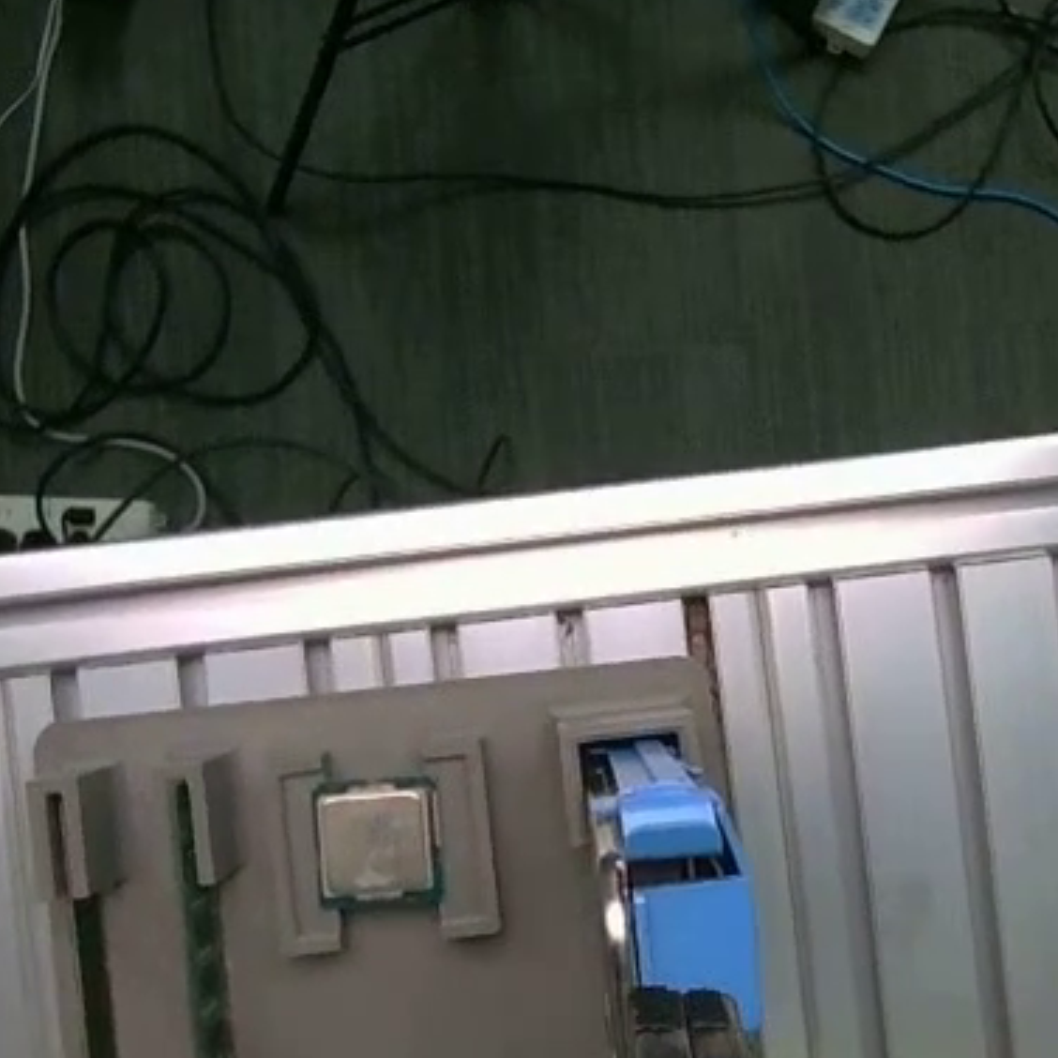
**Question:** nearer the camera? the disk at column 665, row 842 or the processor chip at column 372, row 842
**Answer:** The disk

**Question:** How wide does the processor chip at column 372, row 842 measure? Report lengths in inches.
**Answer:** 1.3 in

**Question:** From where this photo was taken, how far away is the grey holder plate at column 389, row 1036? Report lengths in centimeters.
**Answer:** 33.8 cm

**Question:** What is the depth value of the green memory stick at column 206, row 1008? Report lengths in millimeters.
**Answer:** 320 mm

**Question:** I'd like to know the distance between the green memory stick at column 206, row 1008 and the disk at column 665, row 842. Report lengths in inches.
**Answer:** 7.6 in

